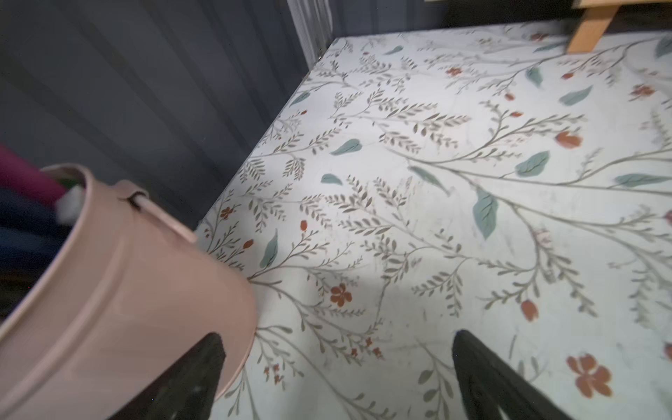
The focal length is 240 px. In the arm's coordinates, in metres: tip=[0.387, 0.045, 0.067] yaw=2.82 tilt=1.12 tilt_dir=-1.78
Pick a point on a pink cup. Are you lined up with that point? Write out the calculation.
Pink cup: at (109, 291)
Going straight down, the gripper lands at: (357, 360)
Gap right in the picture ≈ -0.070 m
Gap up in the picture ≈ 0.010 m
Picture right, in the arm's axes = (cos(yaw), sin(yaw)) = (cos(2.82), sin(2.82)) = (-0.949, 0.316)
Picture up, in the arm's axes = (-sin(yaw), cos(yaw)) = (-0.316, -0.949)
Move = gap right × picture right + gap up × picture up = -0.070 × (-0.949, 0.316) + 0.010 × (-0.316, -0.949) = (0.063, -0.032) m
Goal = tip + move = (0.387, 0.045) + (0.063, -0.032) = (0.450, 0.013) m
Distance to move = √(0.063² + (-0.032)²) = 0.071 m
Lined up (within 0.02 m)? 0.071 ≥ 0.02, so no
